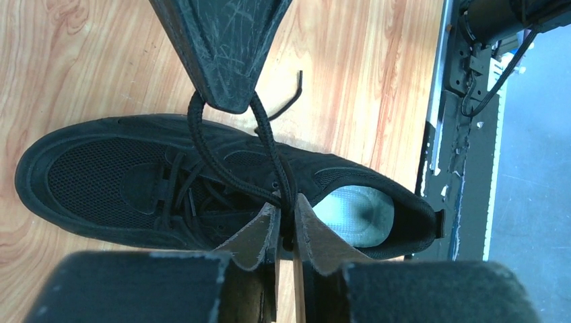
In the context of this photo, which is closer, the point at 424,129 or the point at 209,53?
the point at 209,53

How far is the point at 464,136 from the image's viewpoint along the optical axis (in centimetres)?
37.4

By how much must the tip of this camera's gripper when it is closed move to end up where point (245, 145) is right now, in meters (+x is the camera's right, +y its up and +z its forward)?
(-0.030, 0.030, 0.052)

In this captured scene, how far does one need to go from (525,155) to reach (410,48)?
24.7 cm

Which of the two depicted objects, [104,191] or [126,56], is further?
[126,56]

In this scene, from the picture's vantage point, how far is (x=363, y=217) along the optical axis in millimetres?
250

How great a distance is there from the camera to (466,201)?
1.212ft

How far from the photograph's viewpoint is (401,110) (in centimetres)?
34.0

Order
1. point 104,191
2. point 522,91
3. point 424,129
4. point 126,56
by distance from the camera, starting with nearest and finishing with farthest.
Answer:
point 104,191
point 126,56
point 424,129
point 522,91

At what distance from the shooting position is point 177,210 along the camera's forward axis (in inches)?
6.83

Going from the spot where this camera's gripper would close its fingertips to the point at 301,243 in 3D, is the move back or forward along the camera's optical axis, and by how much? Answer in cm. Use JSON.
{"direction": "back", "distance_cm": 6.4}

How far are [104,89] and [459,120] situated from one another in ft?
1.289

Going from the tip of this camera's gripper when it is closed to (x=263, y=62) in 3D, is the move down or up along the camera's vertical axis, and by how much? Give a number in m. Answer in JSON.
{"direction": "up", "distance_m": 0.048}

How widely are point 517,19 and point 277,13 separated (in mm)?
373

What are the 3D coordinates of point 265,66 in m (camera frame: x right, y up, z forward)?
(-0.024, 0.094, 0.279)

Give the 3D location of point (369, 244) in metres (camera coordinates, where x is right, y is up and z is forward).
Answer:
(0.066, -0.068, 0.245)

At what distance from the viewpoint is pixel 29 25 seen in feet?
0.693

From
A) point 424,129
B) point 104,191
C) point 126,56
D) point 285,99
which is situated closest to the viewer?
point 104,191

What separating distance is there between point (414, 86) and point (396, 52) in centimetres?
4.6

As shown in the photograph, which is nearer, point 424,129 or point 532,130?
point 424,129

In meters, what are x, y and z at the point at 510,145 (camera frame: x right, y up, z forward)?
(0.312, 0.027, 0.409)

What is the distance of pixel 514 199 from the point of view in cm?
40.7

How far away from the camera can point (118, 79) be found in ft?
0.759

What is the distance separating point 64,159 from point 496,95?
487 mm

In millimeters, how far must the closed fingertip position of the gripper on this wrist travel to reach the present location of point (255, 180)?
32

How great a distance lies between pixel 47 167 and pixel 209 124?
4.01 inches

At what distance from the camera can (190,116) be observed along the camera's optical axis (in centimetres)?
8.9
